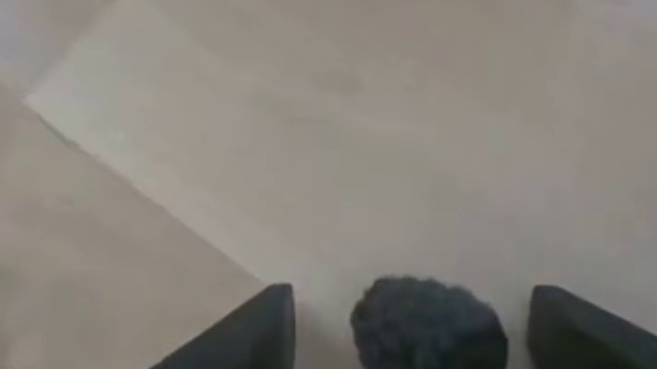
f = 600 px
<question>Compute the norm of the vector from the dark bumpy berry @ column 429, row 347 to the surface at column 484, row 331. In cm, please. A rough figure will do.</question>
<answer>approx 1 centimetre</answer>
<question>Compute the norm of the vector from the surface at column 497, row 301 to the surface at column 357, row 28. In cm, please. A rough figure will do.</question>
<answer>approx 7 centimetres</answer>
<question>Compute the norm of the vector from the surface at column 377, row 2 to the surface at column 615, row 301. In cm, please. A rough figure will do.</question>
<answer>approx 8 centimetres</answer>
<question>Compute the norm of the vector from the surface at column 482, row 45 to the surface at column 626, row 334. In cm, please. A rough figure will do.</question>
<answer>approx 7 centimetres</answer>
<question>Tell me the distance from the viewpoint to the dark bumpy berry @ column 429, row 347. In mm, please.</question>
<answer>I'd estimate 98 millimetres.</answer>
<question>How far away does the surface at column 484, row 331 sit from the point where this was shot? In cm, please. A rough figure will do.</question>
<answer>The camera is 10 centimetres from the surface at column 484, row 331.</answer>
